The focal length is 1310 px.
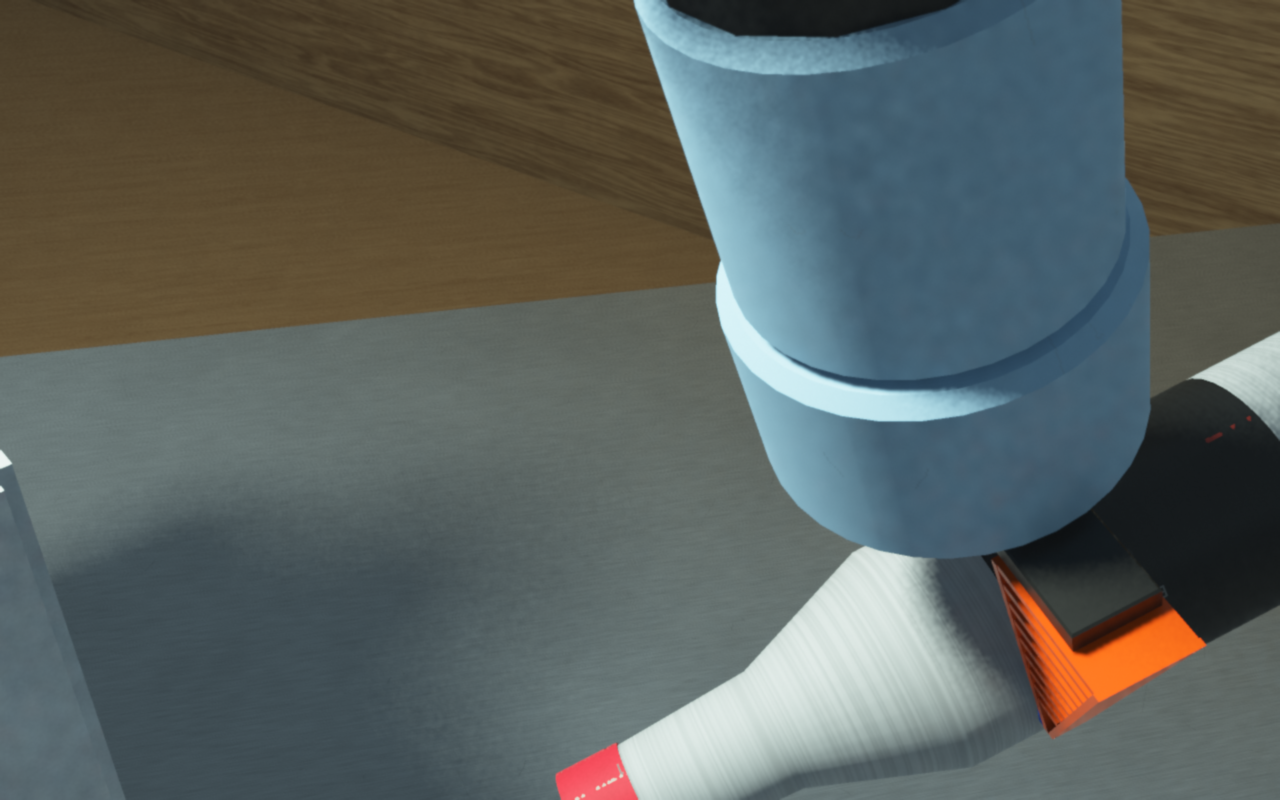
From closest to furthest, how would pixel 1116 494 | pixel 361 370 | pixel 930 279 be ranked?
1. pixel 930 279
2. pixel 1116 494
3. pixel 361 370

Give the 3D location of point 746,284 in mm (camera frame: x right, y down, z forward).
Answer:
(18, -19, 220)

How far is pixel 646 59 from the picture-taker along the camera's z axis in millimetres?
2619

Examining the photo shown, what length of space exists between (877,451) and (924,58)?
0.08 metres

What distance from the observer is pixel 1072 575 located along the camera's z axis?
241 millimetres

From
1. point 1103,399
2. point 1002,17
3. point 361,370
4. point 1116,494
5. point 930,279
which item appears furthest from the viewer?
point 361,370

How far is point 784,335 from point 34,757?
146 mm

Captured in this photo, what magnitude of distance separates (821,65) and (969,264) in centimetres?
4.2

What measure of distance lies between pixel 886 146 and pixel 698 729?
0.18 m

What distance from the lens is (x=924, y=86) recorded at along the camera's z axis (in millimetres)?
171

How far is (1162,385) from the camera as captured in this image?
798mm

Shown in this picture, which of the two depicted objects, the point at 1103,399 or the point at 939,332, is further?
the point at 1103,399

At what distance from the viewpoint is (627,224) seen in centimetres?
279.4

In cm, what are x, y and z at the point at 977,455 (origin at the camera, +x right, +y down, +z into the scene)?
(5.7, 0.9, 22.3)

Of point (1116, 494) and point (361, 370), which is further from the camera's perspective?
point (361, 370)

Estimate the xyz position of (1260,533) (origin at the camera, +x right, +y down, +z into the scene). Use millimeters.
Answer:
(145, 31, 308)

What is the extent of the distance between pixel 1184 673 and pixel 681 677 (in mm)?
234

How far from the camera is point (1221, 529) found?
0.31 meters

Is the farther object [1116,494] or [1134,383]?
[1116,494]

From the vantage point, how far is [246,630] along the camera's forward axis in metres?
0.62

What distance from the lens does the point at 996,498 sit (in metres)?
0.23

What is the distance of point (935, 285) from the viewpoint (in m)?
0.20

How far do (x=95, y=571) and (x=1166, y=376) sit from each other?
62.1 cm
